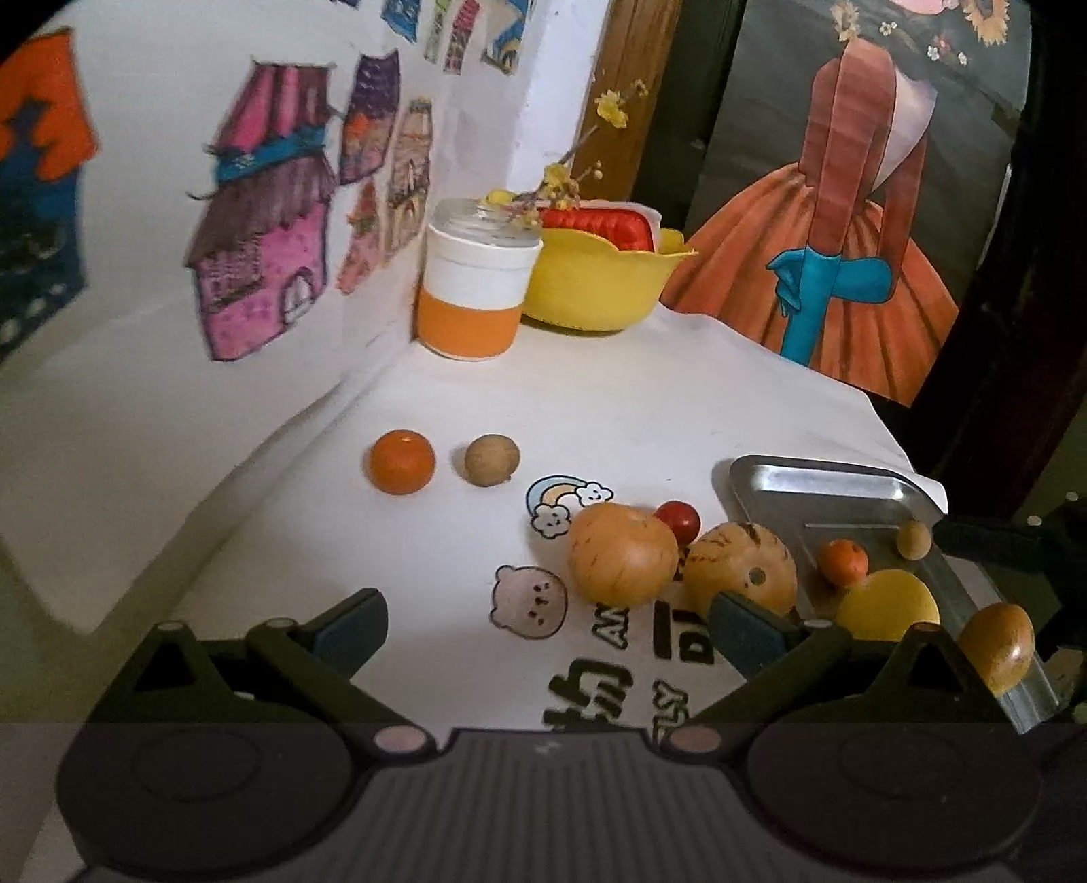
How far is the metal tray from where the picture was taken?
The camera is 31.3 cm from the metal tray.
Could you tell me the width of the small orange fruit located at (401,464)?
Around 3.2 cm across.
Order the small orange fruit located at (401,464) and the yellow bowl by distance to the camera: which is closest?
That's the small orange fruit.
